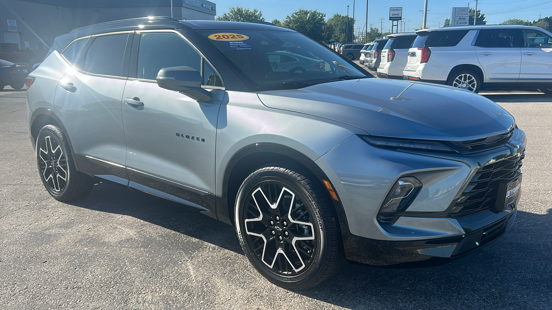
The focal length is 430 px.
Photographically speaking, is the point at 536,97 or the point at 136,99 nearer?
the point at 136,99

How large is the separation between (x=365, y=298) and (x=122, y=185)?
2.32m

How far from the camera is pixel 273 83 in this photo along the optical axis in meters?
3.12

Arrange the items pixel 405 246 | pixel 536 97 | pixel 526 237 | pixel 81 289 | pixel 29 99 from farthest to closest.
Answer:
pixel 536 97, pixel 29 99, pixel 526 237, pixel 81 289, pixel 405 246

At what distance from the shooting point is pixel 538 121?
8.07 metres

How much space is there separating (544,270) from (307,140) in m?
1.85

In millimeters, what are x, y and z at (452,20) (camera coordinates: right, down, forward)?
(17978, -13752, 43812)

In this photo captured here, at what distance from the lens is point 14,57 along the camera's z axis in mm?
24719

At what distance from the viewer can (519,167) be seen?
2695mm

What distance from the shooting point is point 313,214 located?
245cm

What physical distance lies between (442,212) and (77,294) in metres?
2.27

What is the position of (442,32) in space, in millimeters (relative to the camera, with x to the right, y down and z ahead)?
(4472, -3288, 11508)

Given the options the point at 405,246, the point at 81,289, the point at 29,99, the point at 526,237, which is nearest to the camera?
the point at 405,246

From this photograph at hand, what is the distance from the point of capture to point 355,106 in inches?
98.7

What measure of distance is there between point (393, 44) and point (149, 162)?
507 inches

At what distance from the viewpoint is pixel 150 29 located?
3596 millimetres

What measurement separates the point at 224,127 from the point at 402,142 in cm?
119

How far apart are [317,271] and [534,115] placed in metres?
8.12

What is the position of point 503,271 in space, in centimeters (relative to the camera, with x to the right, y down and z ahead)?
(150, 77, 283)

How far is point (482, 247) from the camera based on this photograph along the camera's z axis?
241 cm

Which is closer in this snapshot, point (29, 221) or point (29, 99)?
point (29, 221)

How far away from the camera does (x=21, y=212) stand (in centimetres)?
419

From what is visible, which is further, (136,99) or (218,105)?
(136,99)
